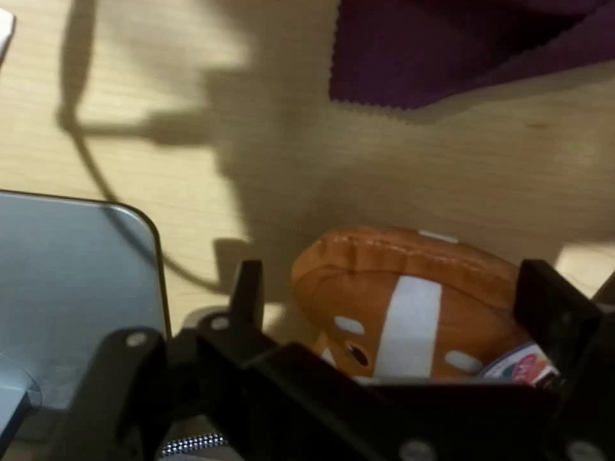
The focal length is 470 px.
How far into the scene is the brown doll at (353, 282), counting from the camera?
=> roughly 17.7cm
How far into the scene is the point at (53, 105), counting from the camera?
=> roughly 18.7cm
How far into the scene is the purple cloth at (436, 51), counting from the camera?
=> roughly 16.2cm
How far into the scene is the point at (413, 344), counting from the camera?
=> roughly 17.1cm
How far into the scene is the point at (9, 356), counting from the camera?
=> roughly 27.0cm
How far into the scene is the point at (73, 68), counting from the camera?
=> roughly 17.7cm
